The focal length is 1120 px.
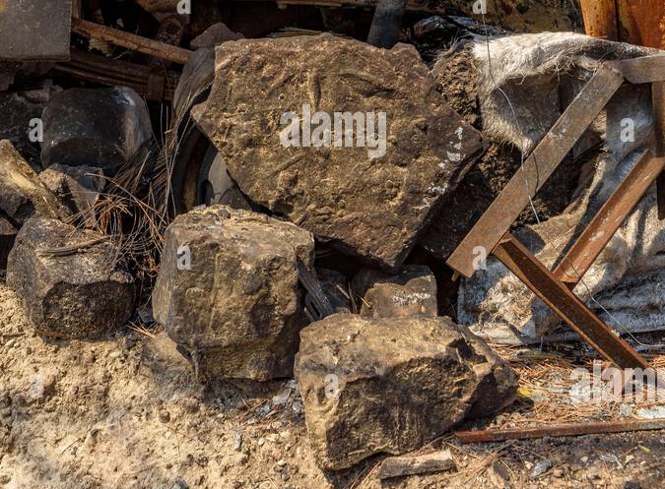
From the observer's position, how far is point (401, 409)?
116 inches

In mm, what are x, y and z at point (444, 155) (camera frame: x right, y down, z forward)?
(328, -260, 3279)

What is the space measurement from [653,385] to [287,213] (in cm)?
116

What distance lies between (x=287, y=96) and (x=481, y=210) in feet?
2.29

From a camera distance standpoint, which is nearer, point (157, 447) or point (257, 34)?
point (157, 447)

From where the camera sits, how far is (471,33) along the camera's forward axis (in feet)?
11.9

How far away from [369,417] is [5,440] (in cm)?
113

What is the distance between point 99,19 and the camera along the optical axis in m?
3.77

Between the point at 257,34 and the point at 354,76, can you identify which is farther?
the point at 257,34

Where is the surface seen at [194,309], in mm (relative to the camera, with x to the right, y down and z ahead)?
(-375, 176, 3073)

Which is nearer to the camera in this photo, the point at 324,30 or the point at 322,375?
the point at 322,375

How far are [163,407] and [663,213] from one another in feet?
5.15

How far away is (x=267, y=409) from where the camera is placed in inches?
124

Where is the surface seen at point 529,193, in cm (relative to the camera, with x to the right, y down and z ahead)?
(57, -15, 323)

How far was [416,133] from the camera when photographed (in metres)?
3.27

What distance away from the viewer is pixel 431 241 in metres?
3.44

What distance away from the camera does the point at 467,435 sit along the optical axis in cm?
300

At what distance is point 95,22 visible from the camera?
12.3 ft

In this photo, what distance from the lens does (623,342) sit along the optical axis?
10.6ft

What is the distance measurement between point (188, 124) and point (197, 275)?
69 centimetres

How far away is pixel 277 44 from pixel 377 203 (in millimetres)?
550
